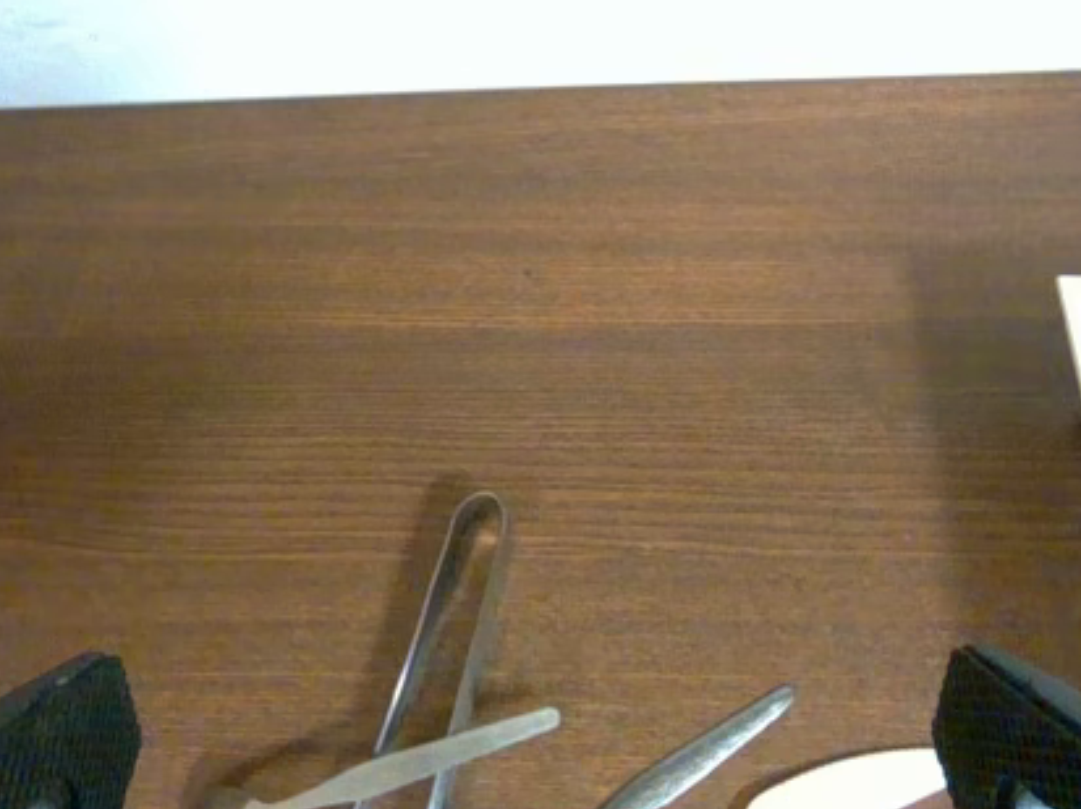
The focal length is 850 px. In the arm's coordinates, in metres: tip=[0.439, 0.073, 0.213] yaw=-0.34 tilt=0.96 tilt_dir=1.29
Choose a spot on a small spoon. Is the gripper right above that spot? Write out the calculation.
Small spoon: at (388, 778)
Spot straight below the gripper: (587, 804)
Gap right in the picture ≈ -0.065 m
Gap up in the picture ≈ 0.006 m
Picture right, in the arm's axes = (cos(yaw), sin(yaw)) = (cos(-0.34), sin(-0.34)) = (0.943, -0.333)
Picture up, in the arm's axes = (-sin(yaw), cos(yaw)) = (0.333, 0.943)
Move = gap right · picture right + gap up · picture up = -0.065 · (0.943, -0.333) + 0.006 · (0.333, 0.943) = (-0.059, 0.027) m
New position = tip + move = (0.439, 0.073) + (-0.059, 0.027) = (0.380, 0.100) m
Length of the move = √((-0.059)² + 0.027²) = 0.065 m
Lined up (within 0.02 m)? 0.065 ≥ 0.02, so no
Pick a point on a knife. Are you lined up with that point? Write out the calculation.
Knife: at (841, 807)
Spot straight below the gripper: (587, 804)
Gap right in the picture ≈ 0.085 m
Gap up in the picture ≈ -0.001 m
Picture right, in the arm's axes = (cos(yaw), sin(yaw)) = (cos(-0.34), sin(-0.34)) = (0.943, -0.333)
Picture up, in the arm's axes = (-sin(yaw), cos(yaw)) = (0.333, 0.943)
Move = gap right · picture right + gap up · picture up = 0.085 · (0.943, -0.333) + (-0.001) · (0.333, 0.943) = (0.080, -0.029) m
New position = tip + move = (0.439, 0.073) + (0.080, -0.029) = (0.519, 0.044) m
Length of the move = √(0.080² + (-0.029)²) = 0.085 m
Lined up (within 0.02 m)? 0.085 ≥ 0.02, so no
